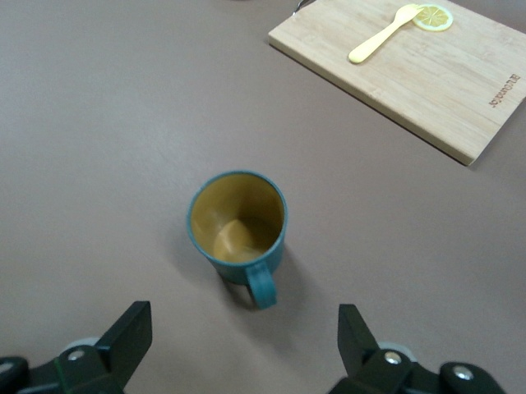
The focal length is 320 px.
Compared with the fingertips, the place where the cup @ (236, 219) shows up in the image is higher.
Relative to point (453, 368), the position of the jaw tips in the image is higher.
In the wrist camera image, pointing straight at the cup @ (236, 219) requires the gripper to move up.
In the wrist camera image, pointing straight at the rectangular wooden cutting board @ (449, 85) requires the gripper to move up.
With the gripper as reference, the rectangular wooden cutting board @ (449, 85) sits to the right.
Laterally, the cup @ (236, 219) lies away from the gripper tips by 2.2 centimetres left.
